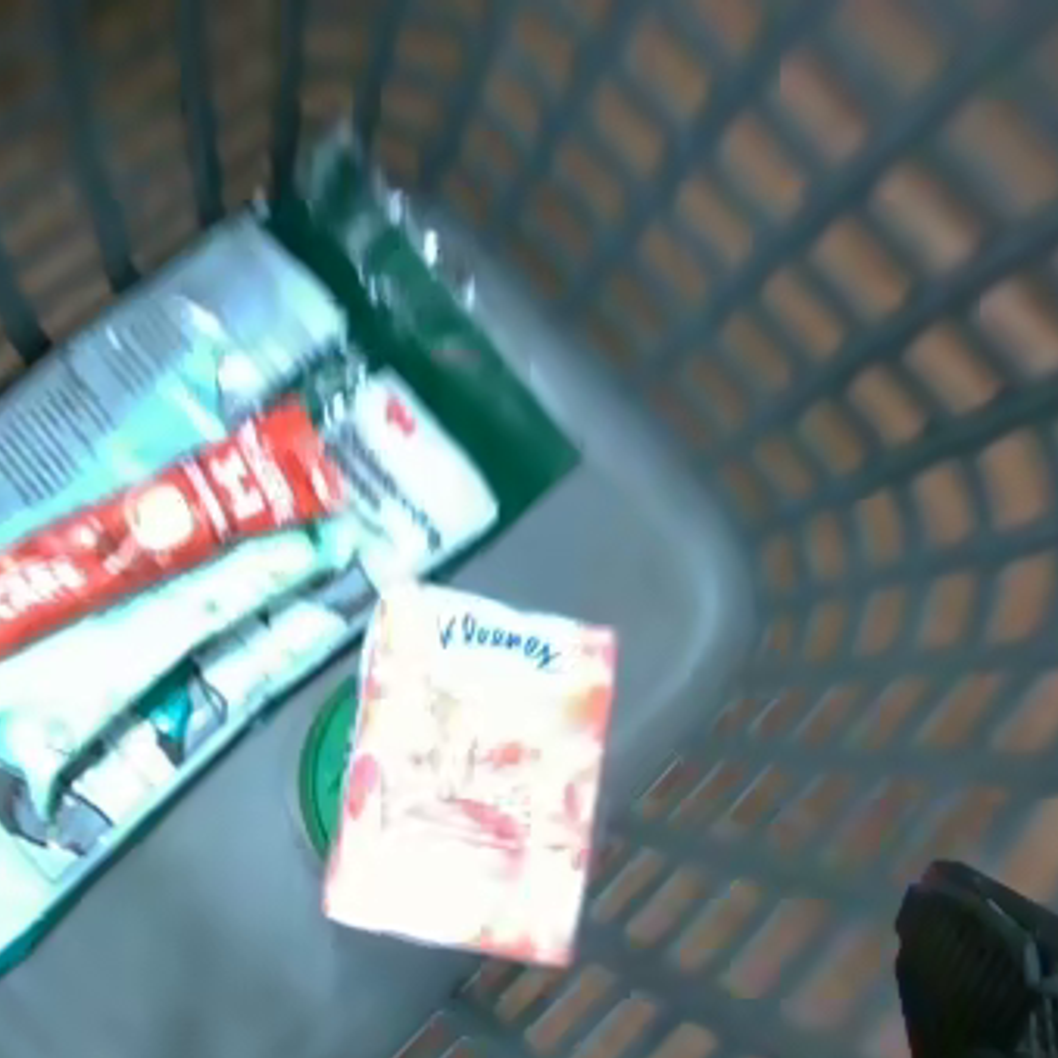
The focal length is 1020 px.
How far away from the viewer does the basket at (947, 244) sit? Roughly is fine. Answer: Approximately 22 centimetres.
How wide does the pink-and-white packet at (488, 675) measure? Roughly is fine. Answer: Approximately 5 centimetres.
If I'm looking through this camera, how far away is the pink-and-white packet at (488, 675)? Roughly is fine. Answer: Approximately 22 centimetres.
